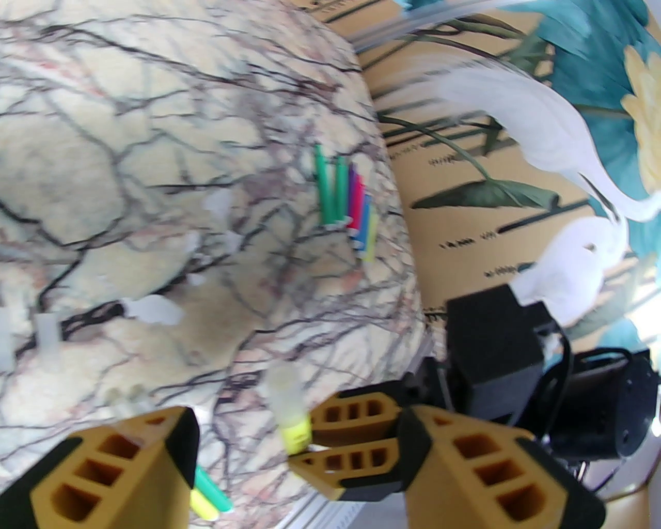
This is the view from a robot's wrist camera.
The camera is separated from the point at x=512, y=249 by 0.654 m.
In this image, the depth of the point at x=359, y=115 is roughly 0.624 m.
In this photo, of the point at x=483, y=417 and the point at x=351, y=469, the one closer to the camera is the point at x=483, y=417.
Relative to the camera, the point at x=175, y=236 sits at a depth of 0.255 m.
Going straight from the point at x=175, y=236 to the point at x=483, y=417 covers 0.236 m.
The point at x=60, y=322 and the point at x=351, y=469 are 0.187 m apart.
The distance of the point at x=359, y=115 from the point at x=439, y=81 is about 0.245 m.
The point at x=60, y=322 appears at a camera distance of 0.168 m.
